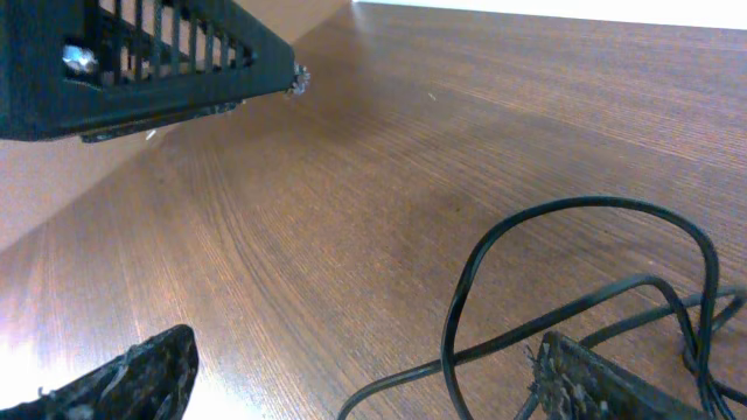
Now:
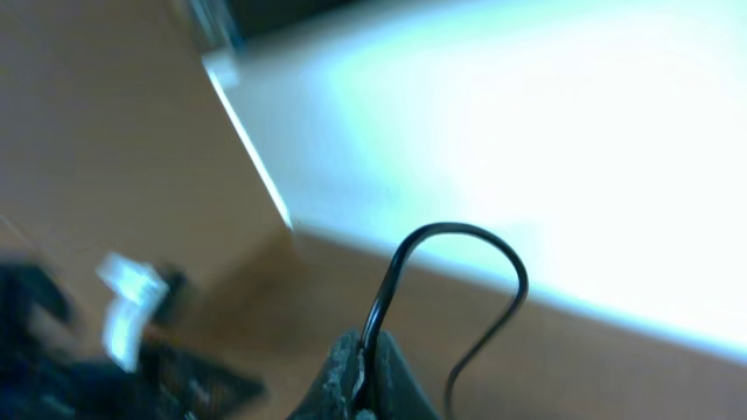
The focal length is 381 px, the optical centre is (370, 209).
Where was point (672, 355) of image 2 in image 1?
out of view
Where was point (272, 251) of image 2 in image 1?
[327, 29]
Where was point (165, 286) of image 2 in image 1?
moved
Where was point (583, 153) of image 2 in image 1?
out of view
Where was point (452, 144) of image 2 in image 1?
out of view
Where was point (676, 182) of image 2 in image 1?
out of view
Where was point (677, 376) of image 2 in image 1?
out of view
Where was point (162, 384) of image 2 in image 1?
moved
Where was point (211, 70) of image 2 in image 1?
out of view
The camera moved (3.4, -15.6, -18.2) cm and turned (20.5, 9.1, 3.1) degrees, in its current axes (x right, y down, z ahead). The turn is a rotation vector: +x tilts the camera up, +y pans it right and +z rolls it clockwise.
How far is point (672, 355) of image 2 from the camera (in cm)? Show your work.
Match in image 1: out of view, so can't triangulate
Depth ≈ 41.0 cm
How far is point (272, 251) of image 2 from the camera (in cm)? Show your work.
Match in image 1: (327, 29)
Lens distortion: small
With the camera's turn undone = (327, 29) rotated by (-20.5, -9.1, -3.1) degrees = (265, 178)
Disparity in y = 178 − 251 = -73 px
Pixels from centre = 178 − 209 = -31 px
Depth = (focal length × move down − pixels from centre × move ahead) / disparity = (381 × (-15.6) − (-31) × (-18.2)) / (-73) = (-5943.6 − 564.2) / (-73) = -6507.8 / (-73) = 89.1 cm
